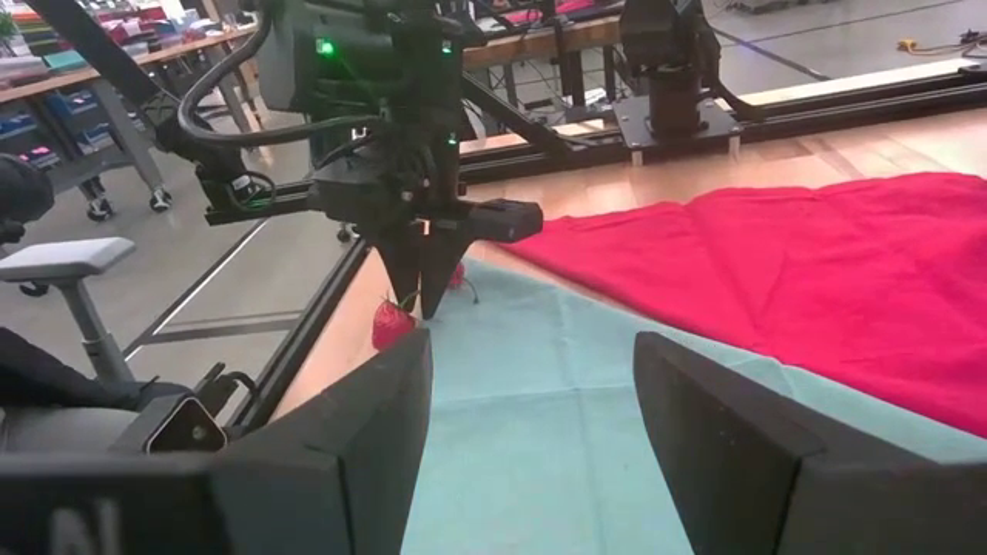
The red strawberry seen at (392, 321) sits 28 centimeters from the gripper's fingertips.
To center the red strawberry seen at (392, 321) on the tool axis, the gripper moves 8 centimeters left and 11 centimeters down.
